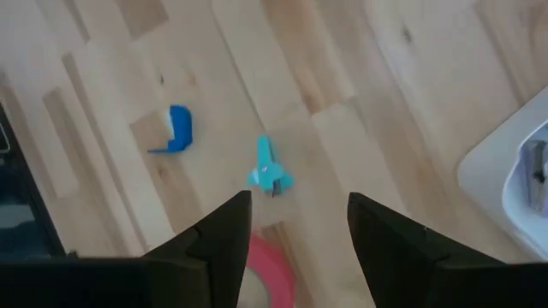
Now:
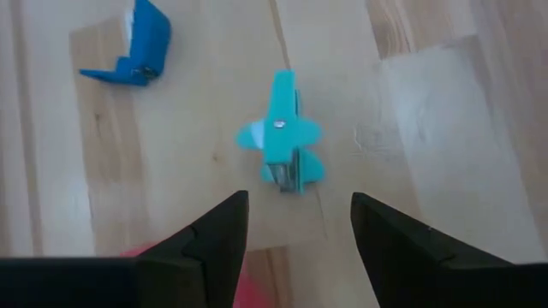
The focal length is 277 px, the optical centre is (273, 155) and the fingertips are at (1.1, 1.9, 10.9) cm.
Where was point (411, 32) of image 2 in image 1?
[322, 97]
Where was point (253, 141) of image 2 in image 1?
[254, 181]
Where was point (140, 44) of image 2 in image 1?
[179, 130]
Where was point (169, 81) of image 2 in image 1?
[198, 148]
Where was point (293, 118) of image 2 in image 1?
[270, 164]
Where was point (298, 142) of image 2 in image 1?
[274, 177]
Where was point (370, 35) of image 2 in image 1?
[302, 102]
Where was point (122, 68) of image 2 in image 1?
[172, 146]
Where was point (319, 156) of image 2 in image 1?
[289, 173]
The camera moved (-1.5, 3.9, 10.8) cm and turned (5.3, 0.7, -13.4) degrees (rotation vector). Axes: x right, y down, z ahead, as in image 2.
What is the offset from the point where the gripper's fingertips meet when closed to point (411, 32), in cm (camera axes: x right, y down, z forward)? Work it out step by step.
Match in image 1: (322, 97)
Lens distortion: small
Corrected for the turn = (322, 97) rotated by (-5.3, -0.7, 13.4) degrees = (327, 135)
Parallax in y = 135 − 32 = 103 px
Pixels from centre = 135 − 155 = -20 px
Depth = (focal length × move down − pixels from centre × move ahead) / parallax = (277 × 3.9 − (-20) × 10.8) / 103 = (1080.3 − (-216)) / 103 = 1296.3 / 103 = 12.6 cm
Right of the camera = (x − centre x) × depth / focal length = (411 − 273) × 12.6 / 277 = 6.3 cm
Down from the camera = (y − centre y) × depth / focal length = (32 − 155) × 12.6 / 277 = -5.6 cm
Offset = (right, down, depth) − fingertips = (6.3, -5.6, 12.6) − (1.1, 1.9, 10.9) = (5.2, -7.5, 1.7) cm
Between the fingers? no
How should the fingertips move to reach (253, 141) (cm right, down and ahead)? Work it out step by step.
Match in image 1: (254, 181)
Lens distortion: small
Corrected for the turn = (254, 181) rotated by (-5.3, -0.7, 13.4) degrees = (242, 201)
Parallax in y = 201 − 141 = 60 px
Pixels from centre = 201 − 155 = 46 px
Depth = (focal length × move down − pixels from centre × move ahead) / parallax = (277 × 3.9 − 46 × 10.8) / 60 = (1080.3 − 496.8) / 60 = 583.5 / 60 = 9.7 cm
Right of the camera = (x − centre x) × depth / focal length = (253 − 273) × 9.7 / 277 = -0.7 cm
Down from the camera = (y − centre y) × depth / focal length = (141 − 155) × 9.7 / 277 = -0.5 cm
Offset = (right, down, depth) − fingertips = (-0.7, -0.5, 9.7) − (1.1, 1.9, 10.9) = (-1.8, -2.4, -1.2) cm
Between the fingers? no
